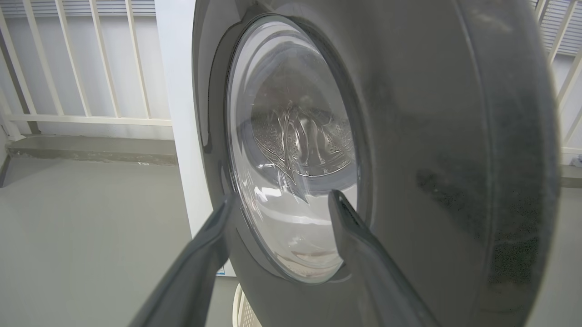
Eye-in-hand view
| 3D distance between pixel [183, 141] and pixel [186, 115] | 0.057 metres. |
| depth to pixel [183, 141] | 0.457 metres. |
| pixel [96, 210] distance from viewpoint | 0.874 metres. |
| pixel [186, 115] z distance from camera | 0.434 metres. |
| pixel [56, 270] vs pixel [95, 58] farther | Pixel [95, 58]. |
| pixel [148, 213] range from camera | 0.882 metres. |
